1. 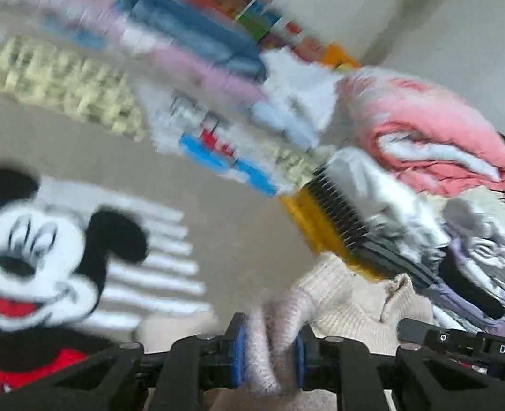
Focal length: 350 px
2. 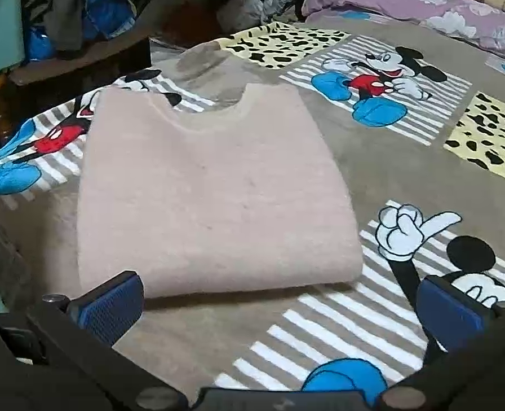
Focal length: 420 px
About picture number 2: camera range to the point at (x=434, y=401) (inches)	2.2
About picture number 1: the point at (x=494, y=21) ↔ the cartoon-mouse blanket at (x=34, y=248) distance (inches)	79.2
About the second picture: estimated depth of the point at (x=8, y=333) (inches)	3.1
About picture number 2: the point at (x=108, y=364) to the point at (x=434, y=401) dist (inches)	2.2
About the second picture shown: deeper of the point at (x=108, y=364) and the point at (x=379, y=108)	point at (x=379, y=108)
